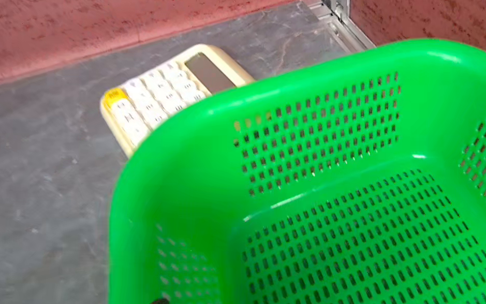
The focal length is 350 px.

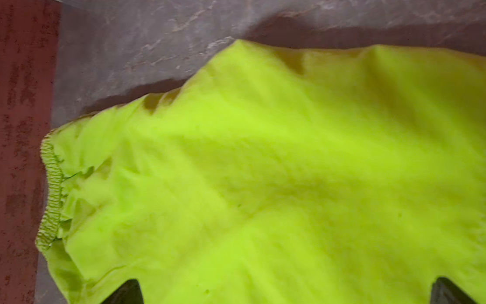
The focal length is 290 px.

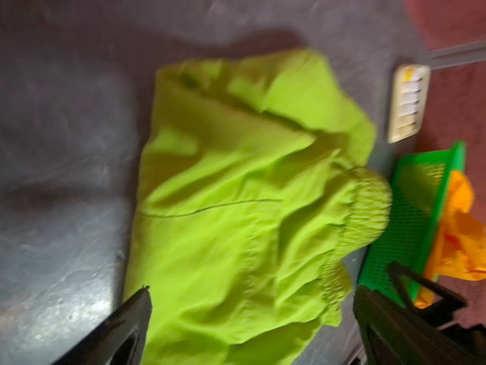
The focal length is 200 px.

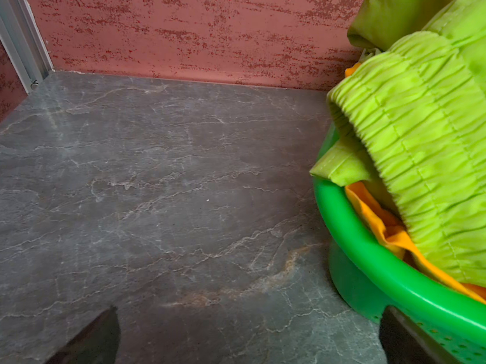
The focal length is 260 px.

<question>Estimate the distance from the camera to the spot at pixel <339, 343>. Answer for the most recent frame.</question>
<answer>That's 17.8 centimeters.</answer>
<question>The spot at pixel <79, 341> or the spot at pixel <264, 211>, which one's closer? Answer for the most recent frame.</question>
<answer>The spot at pixel <79, 341> is nearer the lens.</answer>
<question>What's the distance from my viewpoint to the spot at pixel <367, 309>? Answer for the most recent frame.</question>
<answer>About 17.4 centimeters.</answer>
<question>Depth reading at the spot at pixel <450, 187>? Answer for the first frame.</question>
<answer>Around 26.4 centimeters.</answer>
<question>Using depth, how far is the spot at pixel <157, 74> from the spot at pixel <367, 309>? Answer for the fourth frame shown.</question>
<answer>Close to 41.7 centimeters.</answer>
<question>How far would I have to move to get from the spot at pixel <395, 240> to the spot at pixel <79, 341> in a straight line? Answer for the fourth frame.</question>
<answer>Roughly 12.0 centimeters.</answer>
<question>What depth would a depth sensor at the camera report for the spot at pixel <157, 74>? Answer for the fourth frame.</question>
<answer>I'd estimate 43.0 centimeters.</answer>
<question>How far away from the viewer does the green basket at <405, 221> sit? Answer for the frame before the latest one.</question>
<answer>It's 37.8 centimeters away.</answer>
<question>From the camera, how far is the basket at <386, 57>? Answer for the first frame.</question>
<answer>Somewhere near 23.6 centimeters.</answer>
